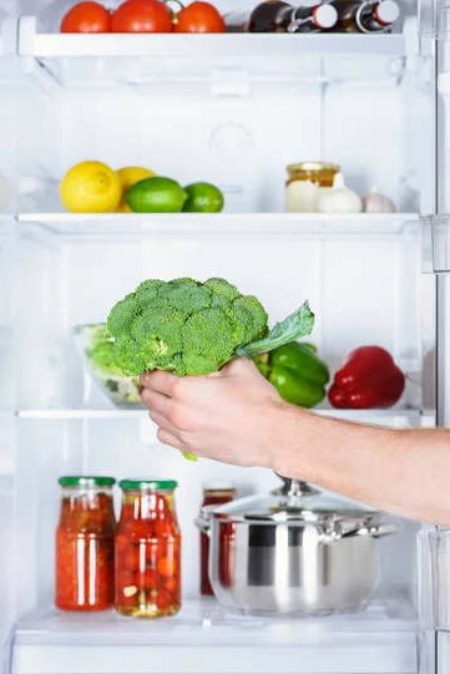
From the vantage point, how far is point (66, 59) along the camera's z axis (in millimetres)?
2154

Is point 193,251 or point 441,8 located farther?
point 193,251

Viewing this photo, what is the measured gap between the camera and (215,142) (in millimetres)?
2428

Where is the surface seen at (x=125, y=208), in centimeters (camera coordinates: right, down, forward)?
(-19, -25, 224)

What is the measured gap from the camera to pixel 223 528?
2.00m

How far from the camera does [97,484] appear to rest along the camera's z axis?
7.07 ft

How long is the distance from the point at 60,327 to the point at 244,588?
2.39ft

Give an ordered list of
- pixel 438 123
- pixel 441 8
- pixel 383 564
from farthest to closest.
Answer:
pixel 383 564
pixel 438 123
pixel 441 8

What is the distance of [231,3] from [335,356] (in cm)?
76

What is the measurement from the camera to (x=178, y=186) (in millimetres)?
2134

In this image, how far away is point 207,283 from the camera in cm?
133

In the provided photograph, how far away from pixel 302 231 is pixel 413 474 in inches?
44.6

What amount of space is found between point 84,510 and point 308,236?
719mm

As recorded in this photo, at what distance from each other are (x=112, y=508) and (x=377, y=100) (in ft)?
3.30

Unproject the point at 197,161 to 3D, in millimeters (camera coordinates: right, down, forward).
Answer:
(-58, -369, 2425)

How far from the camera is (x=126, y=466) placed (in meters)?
2.42

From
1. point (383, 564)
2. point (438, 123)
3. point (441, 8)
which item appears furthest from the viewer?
point (383, 564)

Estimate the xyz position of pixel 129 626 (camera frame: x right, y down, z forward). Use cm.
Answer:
(-17, 51, 205)

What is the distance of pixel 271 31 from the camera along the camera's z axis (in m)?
2.16

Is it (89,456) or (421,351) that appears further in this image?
(89,456)

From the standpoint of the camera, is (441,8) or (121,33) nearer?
(441,8)

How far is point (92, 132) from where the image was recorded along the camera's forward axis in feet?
7.98

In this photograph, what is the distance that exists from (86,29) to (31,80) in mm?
143
